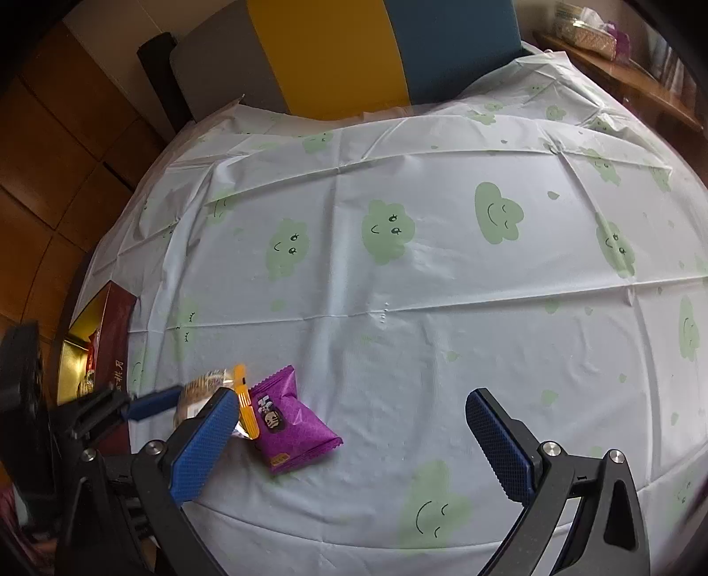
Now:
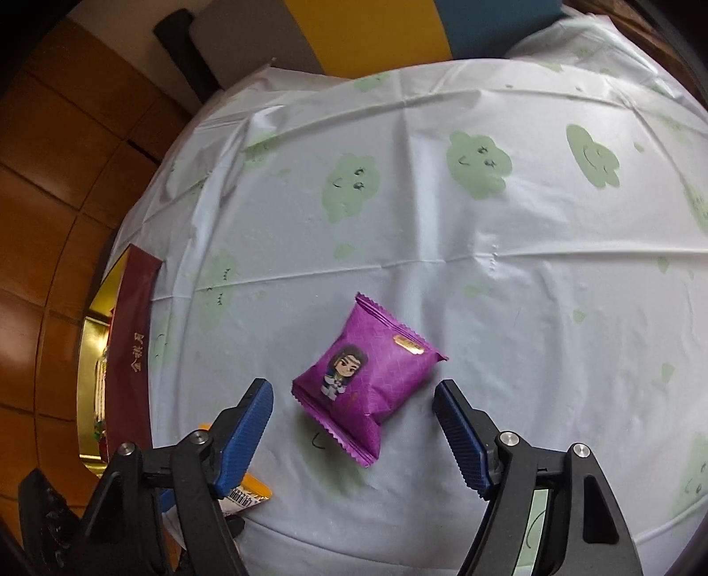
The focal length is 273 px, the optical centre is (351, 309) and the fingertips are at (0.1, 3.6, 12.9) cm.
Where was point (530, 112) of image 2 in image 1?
[446, 174]
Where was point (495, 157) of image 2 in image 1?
[402, 224]
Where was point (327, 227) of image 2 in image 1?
[267, 284]
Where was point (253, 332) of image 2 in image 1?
[212, 366]
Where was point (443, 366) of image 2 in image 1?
[343, 394]
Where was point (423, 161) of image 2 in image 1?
[343, 230]
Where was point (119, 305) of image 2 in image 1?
[102, 335]
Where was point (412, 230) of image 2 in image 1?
[326, 291]
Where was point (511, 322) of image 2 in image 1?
[394, 362]
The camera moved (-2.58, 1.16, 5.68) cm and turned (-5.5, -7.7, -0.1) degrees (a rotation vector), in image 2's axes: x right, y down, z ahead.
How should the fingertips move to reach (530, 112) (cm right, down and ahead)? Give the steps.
Match in image 1: (446, 174)
Lens distortion: too large to triangulate
Depth by eye: about 13.8 cm
Right of the camera: about 14.2 cm
Down from the camera: about -15.7 cm
From the fingertips = (right, down, depth) - fingertips = (14.2, -15.7, 13.8) - (0.1, 3.6, 12.9) = (14.1, -19.3, 0.9) cm
Between the fingers? no
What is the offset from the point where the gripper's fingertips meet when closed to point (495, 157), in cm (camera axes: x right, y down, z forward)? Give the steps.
Match in image 1: (402, 224)
Lens distortion: too large to triangulate
Depth by eye: about 14.2 cm
Right of the camera: about 9.5 cm
Down from the camera: about -10.1 cm
From the fingertips = (right, down, depth) - fingertips = (9.5, -10.1, 14.2) - (0.1, 3.6, 12.9) = (9.4, -13.7, 1.3) cm
Between the fingers? no
